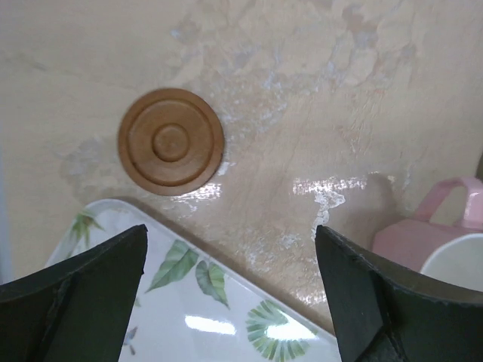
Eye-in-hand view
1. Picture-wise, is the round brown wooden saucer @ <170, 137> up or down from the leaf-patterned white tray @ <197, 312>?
up
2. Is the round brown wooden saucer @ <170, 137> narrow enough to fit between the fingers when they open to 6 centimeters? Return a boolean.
false
